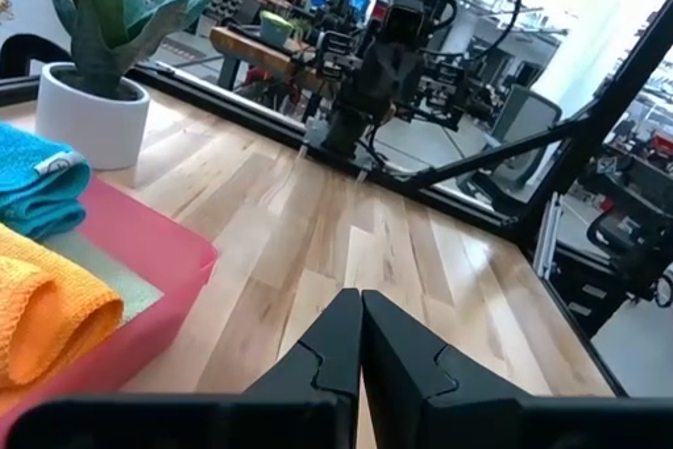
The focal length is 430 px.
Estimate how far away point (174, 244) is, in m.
0.288
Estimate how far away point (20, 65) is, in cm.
55.1
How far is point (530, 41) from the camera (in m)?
4.155
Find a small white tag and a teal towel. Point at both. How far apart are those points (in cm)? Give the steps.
Small white tag: pixel (63, 159), depth ~ 26.5 cm
Teal towel: pixel (23, 175), depth ~ 25.7 cm
Difference in the image plane ~ 2.3 cm
Depth difference = 26.5 - 25.7 = 0.8 cm
Straight-line distance = sqrt(difference in the image plane**2 + depth difference**2) = sqrt(2.3**2 + 0.8**2) = 2.4 cm
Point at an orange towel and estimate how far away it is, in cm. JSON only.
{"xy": [11, 311], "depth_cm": 16.7}
